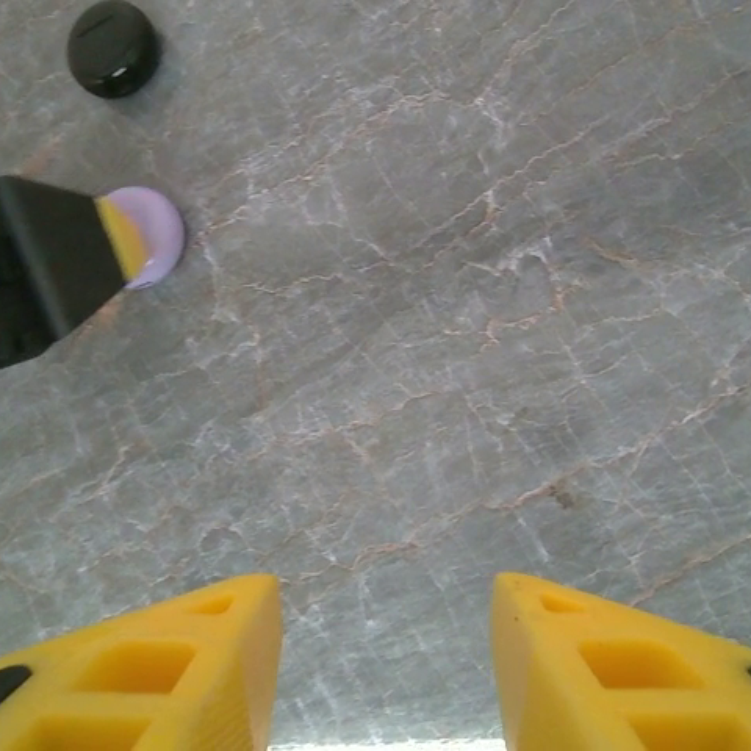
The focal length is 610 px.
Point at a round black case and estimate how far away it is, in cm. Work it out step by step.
Pixel: (111, 47)
Edges: (68, 50), (158, 50)
Span in pixels = 158 - 68 = 90 px
Actual span ≈ 4.8 cm
Distance from the camera = focal length × actual span / span in pixels = 610 × 4.8 / 90 = 32.5 cm
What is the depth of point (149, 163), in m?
0.314
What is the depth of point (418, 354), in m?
0.266
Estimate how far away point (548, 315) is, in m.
0.253
